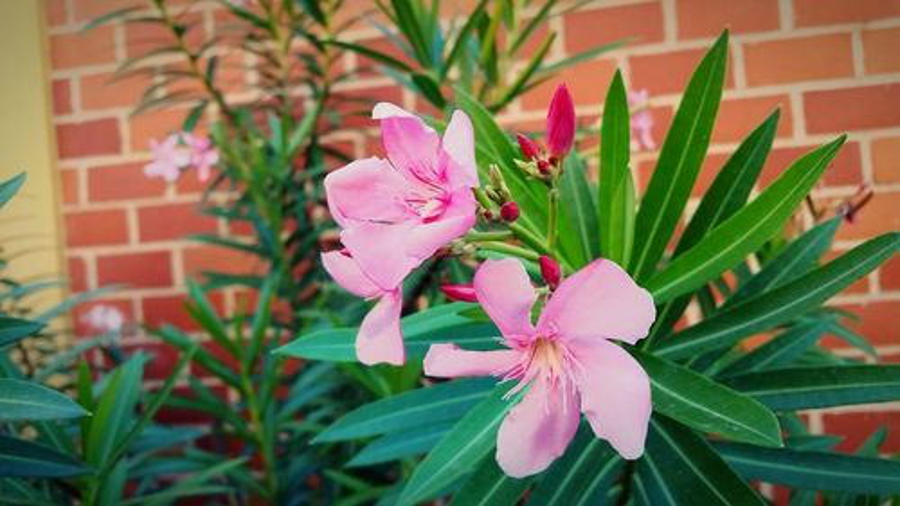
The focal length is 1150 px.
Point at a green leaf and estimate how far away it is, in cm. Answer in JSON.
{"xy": [679, 161], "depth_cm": 40.2}
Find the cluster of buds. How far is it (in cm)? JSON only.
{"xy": [555, 139], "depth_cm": 35.2}
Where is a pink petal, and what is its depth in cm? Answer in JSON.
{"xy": [600, 305], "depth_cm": 30.8}
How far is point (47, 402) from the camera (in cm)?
40.1
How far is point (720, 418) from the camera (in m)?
0.34
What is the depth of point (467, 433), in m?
0.39
